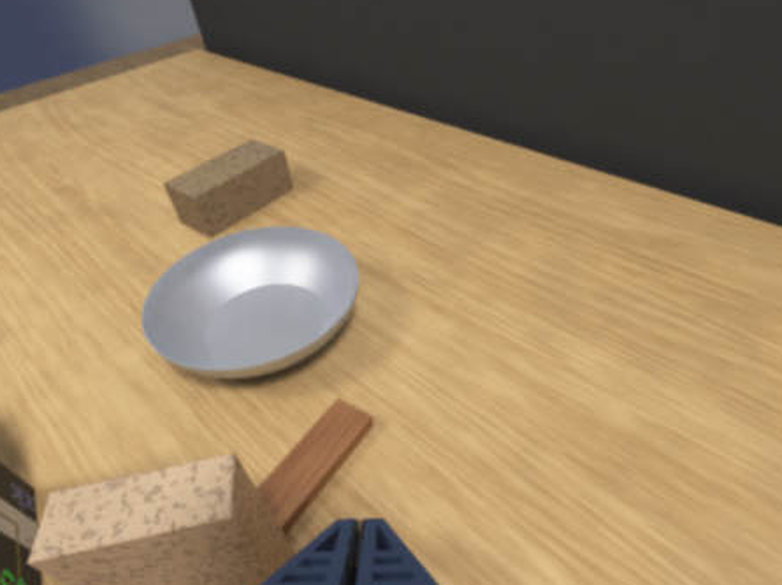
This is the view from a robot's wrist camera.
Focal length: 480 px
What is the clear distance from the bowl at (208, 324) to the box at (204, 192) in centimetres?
7

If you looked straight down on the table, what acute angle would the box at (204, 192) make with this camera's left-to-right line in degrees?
51

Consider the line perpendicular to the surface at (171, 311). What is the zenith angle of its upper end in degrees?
50

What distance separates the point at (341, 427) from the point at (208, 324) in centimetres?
16

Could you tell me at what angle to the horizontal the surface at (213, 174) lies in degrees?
1

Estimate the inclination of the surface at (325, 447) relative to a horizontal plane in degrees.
0

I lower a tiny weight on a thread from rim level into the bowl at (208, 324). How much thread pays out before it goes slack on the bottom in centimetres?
4

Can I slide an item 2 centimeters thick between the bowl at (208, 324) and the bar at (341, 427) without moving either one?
Yep

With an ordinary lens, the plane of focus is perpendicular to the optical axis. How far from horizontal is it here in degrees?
49

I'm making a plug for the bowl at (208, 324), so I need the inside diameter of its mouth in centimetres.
15

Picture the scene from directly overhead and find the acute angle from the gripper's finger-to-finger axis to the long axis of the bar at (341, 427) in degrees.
55

